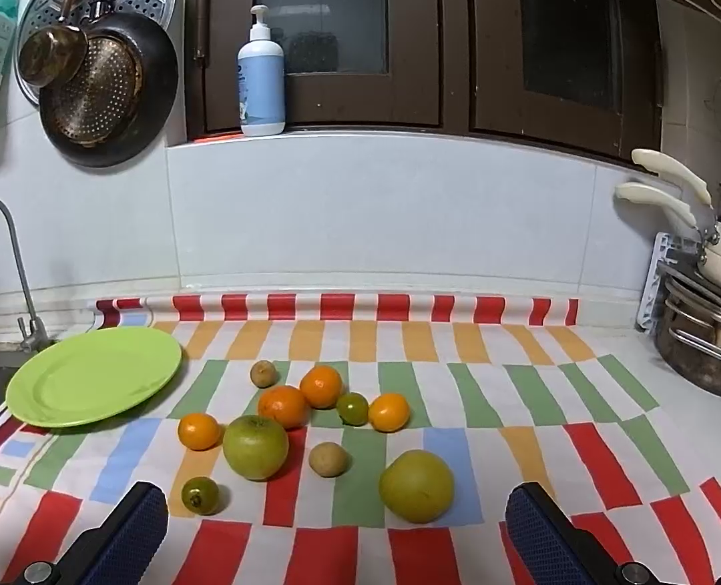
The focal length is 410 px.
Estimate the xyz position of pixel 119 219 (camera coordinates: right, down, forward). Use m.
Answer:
(-0.342, -0.119, 0.516)

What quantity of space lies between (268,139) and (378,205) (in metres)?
0.165

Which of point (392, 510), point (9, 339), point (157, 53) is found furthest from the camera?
point (9, 339)

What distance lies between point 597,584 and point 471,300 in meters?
0.504

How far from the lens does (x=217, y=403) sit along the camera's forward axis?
0.369 m

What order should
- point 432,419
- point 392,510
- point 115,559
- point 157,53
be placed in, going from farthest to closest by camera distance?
1. point 157,53
2. point 432,419
3. point 392,510
4. point 115,559

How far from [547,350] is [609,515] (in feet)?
0.884

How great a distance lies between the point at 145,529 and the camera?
0.263 feet

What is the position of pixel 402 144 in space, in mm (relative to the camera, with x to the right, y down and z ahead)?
(54, -189, 498)

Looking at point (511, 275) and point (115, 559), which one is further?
point (511, 275)

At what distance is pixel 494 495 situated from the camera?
26.8cm

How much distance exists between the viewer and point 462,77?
1.724 feet

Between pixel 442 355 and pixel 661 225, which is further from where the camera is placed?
pixel 661 225

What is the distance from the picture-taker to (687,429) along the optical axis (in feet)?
1.096

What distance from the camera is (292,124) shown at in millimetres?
547

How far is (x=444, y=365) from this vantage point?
450 mm

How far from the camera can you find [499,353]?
47.9 centimetres

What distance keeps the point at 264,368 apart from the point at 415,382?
155 mm

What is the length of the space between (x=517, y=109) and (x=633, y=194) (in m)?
0.204

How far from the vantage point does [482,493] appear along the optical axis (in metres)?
0.270

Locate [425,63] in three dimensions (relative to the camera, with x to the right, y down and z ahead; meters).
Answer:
(0.095, -0.332, 0.520)

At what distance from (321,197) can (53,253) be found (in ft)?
1.442

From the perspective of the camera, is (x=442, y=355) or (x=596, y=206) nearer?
(x=442, y=355)
